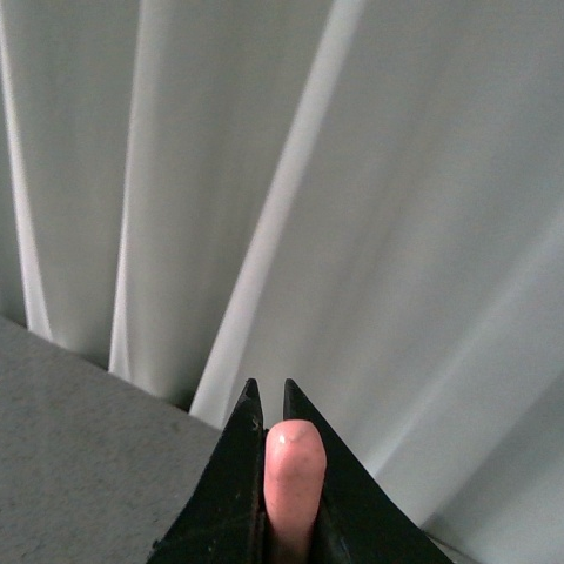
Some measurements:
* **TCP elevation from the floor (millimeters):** 397
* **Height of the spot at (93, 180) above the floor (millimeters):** 252
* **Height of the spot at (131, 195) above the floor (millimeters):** 273
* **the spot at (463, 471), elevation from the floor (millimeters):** 109
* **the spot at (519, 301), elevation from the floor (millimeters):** 309
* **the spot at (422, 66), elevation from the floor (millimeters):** 432
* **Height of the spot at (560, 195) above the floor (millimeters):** 383
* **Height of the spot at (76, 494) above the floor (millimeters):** 0
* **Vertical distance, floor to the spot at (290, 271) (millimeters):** 258
